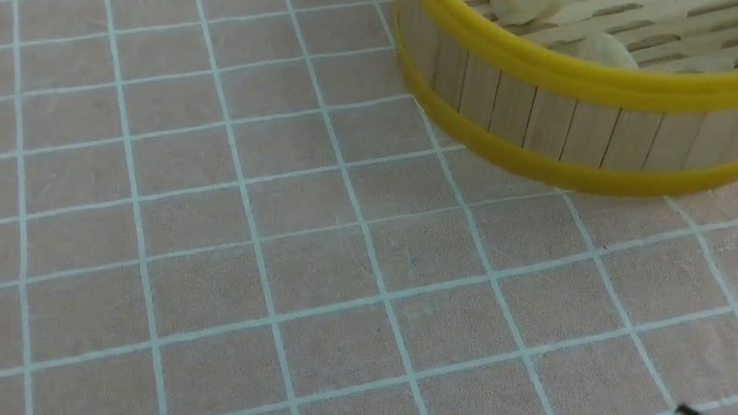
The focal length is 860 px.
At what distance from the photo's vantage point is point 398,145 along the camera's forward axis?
42.1cm

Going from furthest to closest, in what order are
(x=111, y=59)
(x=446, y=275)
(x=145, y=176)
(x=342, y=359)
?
1. (x=111, y=59)
2. (x=145, y=176)
3. (x=446, y=275)
4. (x=342, y=359)

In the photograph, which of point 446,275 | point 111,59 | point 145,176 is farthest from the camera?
point 111,59

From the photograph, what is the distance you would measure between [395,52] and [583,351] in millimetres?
196

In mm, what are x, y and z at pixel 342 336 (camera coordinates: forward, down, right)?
(348, 53, -11)

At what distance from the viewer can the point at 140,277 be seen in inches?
14.30

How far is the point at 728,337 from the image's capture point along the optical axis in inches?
14.01

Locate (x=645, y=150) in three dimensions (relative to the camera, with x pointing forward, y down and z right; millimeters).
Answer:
(384, -25, 122)

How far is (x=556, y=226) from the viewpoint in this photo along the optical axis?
0.392 metres

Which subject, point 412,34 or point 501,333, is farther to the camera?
point 412,34

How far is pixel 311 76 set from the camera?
452 millimetres

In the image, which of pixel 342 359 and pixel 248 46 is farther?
pixel 248 46

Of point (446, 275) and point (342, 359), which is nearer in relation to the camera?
point (342, 359)

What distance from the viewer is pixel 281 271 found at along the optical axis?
368 mm

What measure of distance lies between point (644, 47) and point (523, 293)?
14.9 cm

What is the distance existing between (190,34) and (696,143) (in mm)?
261

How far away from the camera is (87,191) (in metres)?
0.393

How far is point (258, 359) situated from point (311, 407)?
0.030 meters

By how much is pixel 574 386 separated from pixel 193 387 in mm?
149

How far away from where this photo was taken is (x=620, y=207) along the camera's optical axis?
0.401 metres

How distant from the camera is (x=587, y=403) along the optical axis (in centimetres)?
33.3

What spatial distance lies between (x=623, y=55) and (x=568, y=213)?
0.074 metres

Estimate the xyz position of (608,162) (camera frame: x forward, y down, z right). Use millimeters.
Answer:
(391, -20, 107)
